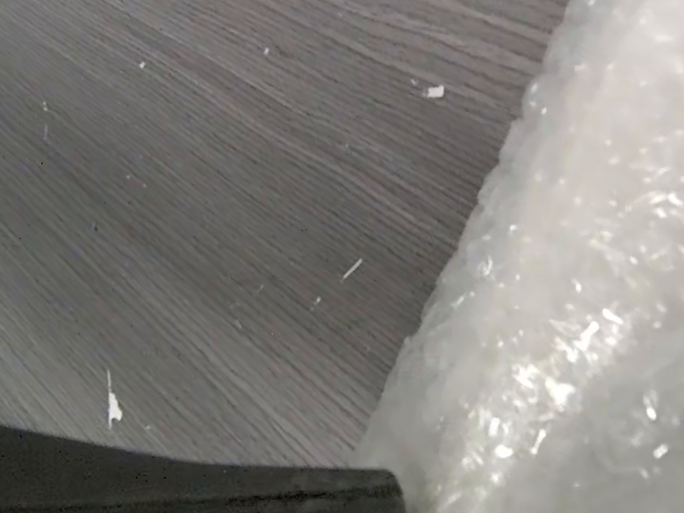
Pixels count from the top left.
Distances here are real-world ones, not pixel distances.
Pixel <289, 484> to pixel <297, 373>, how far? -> About 123 mm
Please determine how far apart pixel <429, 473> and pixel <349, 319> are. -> About 97 mm
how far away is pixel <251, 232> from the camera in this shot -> About 251 mm
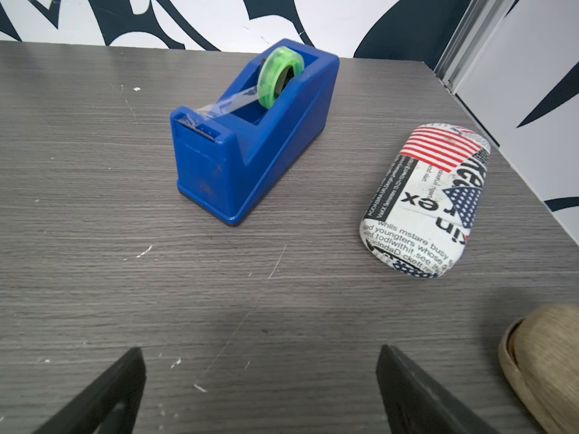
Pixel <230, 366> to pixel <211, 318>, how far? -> About 28 mm
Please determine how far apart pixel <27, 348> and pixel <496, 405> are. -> About 253 mm
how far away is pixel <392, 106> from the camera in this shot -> About 323 mm
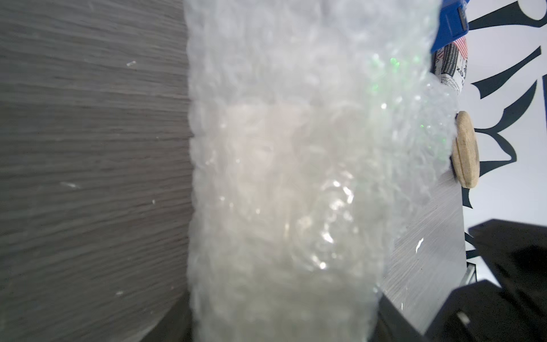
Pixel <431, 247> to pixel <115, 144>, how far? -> About 441 mm
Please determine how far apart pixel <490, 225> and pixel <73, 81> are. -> About 196 mm
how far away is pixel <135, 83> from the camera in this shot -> About 89 mm
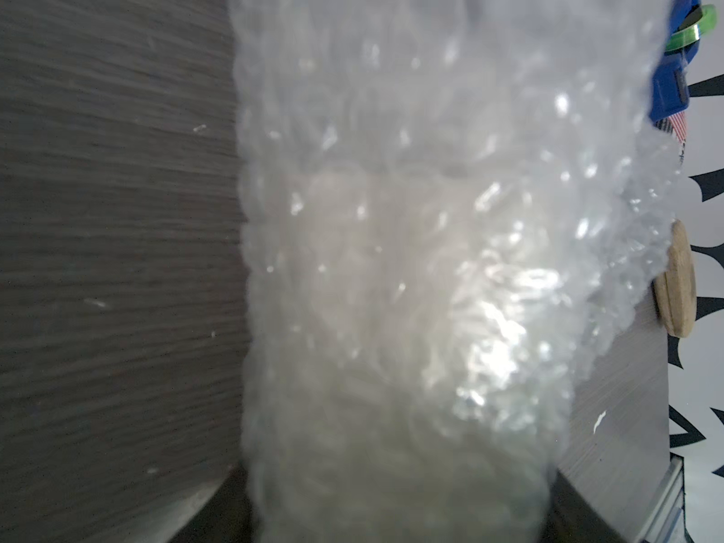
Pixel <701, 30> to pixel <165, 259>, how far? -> About 437 mm
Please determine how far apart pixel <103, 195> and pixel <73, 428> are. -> About 58 mm
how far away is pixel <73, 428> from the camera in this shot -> About 86 mm
